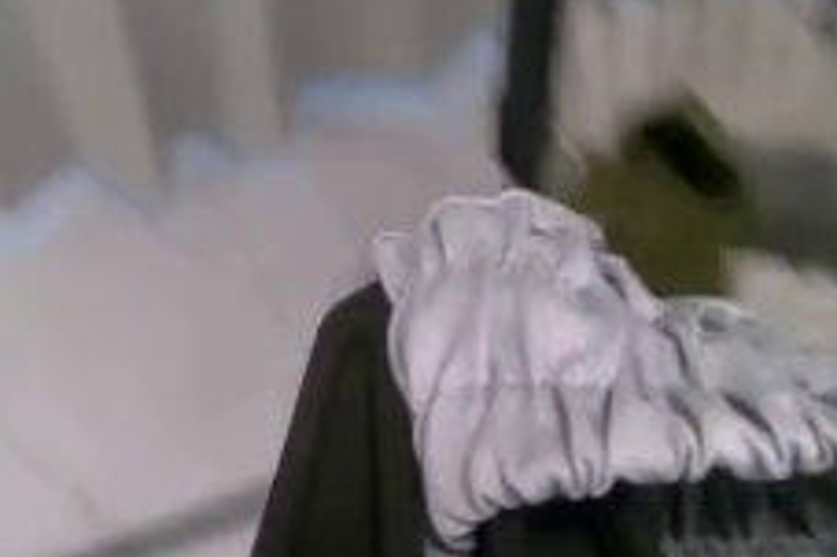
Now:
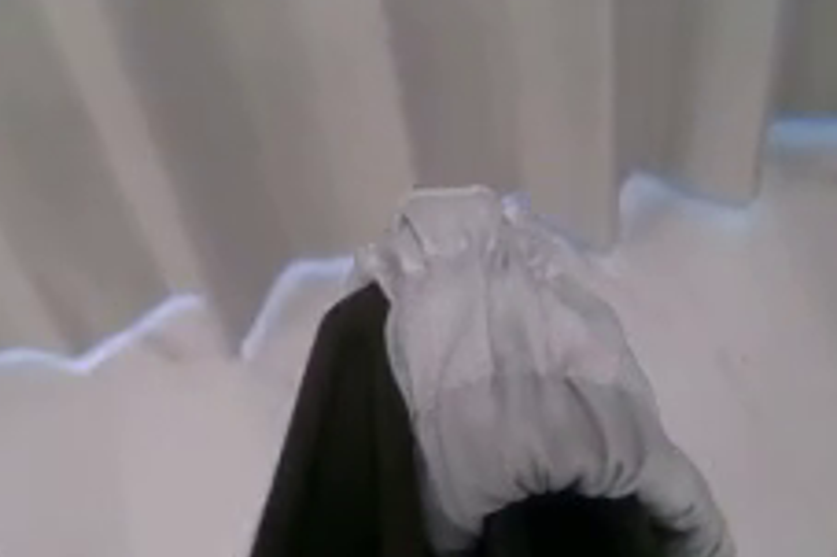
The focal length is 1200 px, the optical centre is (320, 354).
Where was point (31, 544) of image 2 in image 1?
out of view
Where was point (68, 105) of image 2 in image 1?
out of view
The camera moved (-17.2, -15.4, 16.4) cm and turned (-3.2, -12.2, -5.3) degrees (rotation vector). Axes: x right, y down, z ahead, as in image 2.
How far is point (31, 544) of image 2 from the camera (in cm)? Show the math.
In image 1: out of view, so can't triangulate
Depth ≈ 122.4 cm
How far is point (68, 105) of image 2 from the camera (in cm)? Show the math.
In image 1: out of view, so can't triangulate
Depth ≈ 112.5 cm
